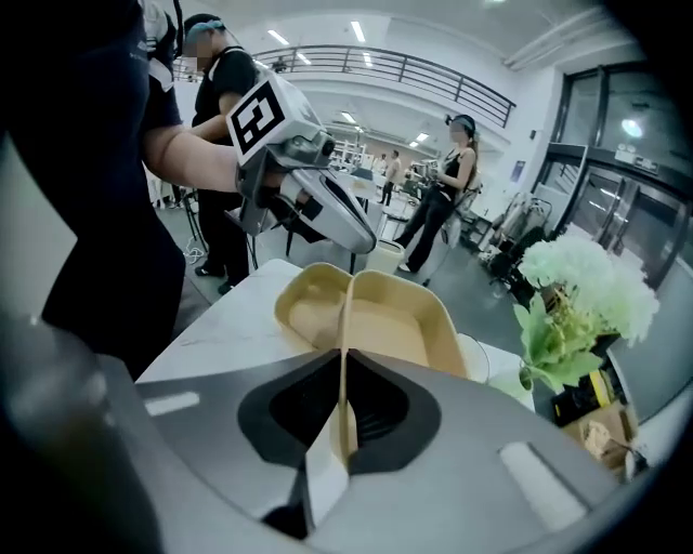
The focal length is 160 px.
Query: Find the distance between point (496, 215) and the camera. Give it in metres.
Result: 2.58
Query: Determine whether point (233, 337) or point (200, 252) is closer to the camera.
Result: point (233, 337)
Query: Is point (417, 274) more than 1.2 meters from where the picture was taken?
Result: yes
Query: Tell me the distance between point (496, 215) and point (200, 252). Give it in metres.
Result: 4.75
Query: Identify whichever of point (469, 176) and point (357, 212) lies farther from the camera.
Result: point (469, 176)
